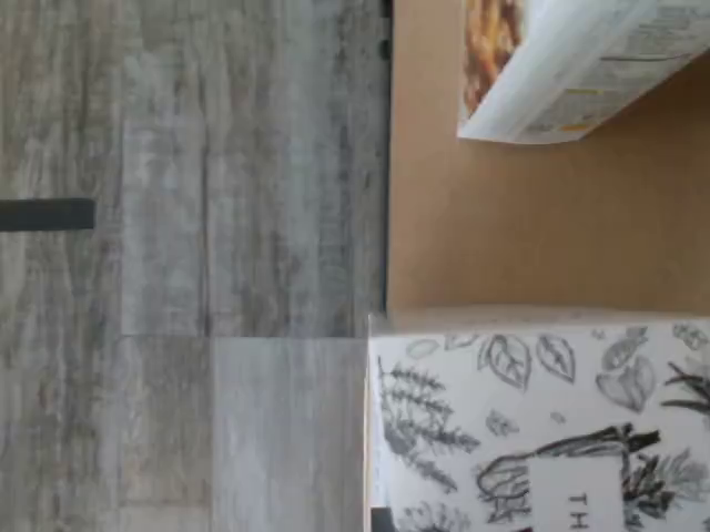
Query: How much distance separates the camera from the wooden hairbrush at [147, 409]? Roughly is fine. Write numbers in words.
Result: Not in view.
